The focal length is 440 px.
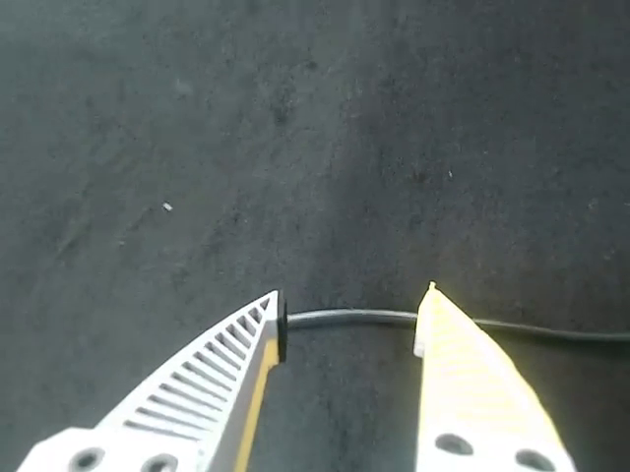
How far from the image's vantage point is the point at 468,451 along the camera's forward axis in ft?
0.25

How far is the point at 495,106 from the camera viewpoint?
7.73 inches

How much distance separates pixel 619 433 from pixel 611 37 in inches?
6.16

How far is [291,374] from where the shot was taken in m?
0.20

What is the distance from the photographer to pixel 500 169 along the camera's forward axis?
189mm

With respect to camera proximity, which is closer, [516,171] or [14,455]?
[516,171]

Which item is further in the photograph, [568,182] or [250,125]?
[250,125]

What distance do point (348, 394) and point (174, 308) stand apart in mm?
99

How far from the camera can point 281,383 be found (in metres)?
0.20

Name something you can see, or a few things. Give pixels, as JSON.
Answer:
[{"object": "thin black cable", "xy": [532, 331]}]

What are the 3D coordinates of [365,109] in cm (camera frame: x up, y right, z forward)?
(6.1, 2.5, 21.8)

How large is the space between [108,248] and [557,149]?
231mm

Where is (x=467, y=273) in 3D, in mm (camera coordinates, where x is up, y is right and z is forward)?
(-16, 62, 182)

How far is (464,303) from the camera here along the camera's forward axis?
7.07 inches

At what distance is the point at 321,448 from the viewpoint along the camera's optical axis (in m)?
0.18

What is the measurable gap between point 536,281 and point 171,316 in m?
0.17

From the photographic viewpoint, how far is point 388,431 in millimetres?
178

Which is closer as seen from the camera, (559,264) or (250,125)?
(559,264)
